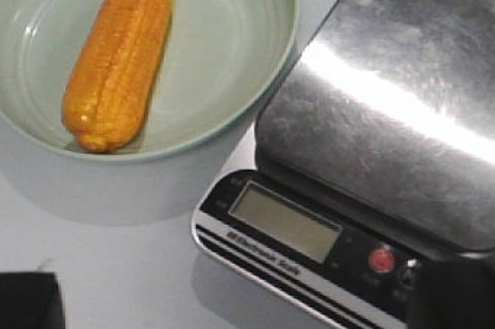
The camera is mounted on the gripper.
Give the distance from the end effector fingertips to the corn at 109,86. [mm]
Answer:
284 millimeters.
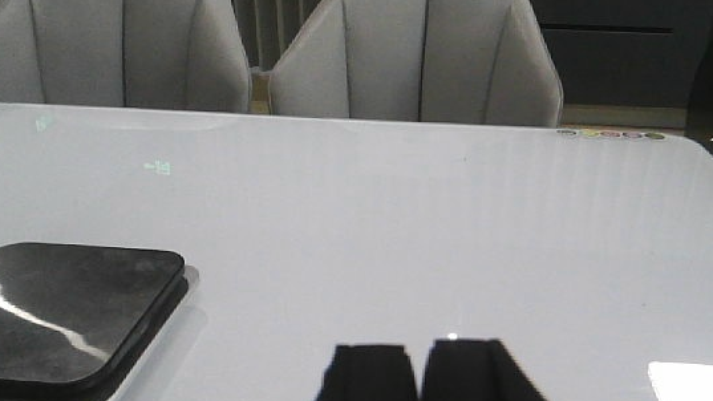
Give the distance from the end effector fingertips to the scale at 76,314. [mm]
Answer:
334 millimeters.
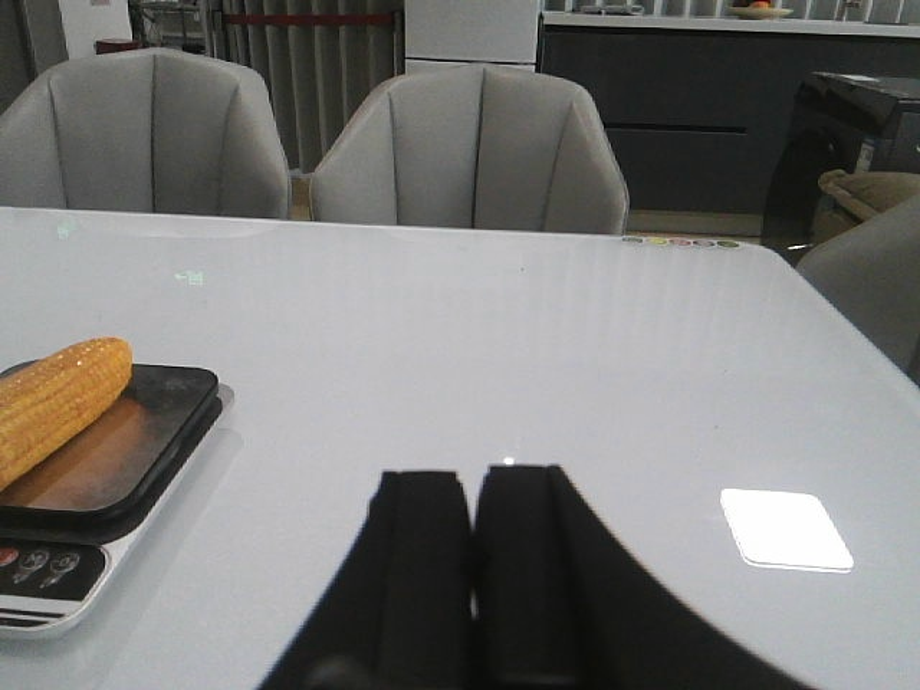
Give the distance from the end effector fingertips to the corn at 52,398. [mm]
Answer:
322 millimeters.
